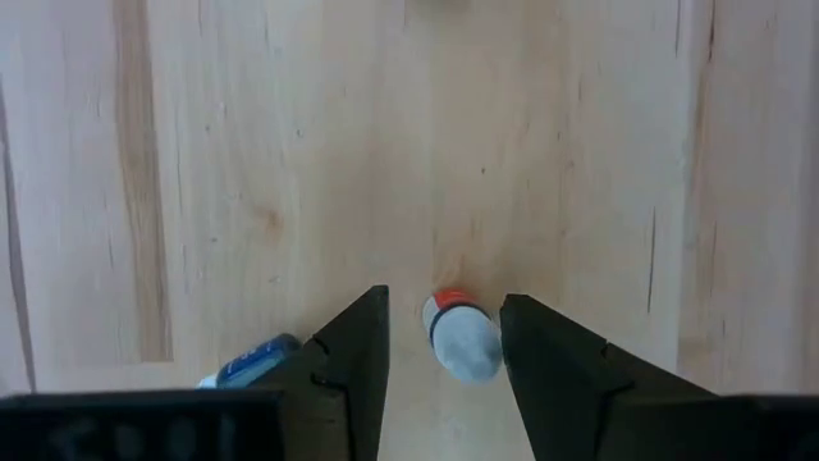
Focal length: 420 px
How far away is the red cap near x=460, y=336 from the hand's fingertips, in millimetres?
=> About 8 millimetres from the red cap near x=460, y=336.
